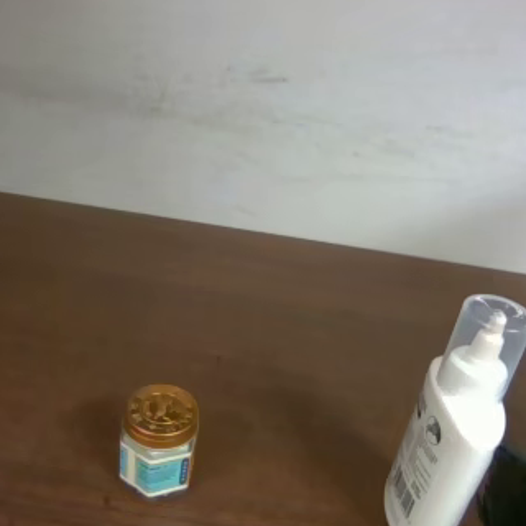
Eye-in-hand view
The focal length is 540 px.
To tow the bottle near (454, 433) over to the jar, which way should the robot drag it, left or right?
Left
With the camera turning rightward, would whatever is at the centre of the current view leave the shot earlier or later than the bottle near (454, 433)?
Earlier
Suppose I mirror this picture across its vertical axis. Would the jar then appear on the right or left?
Right
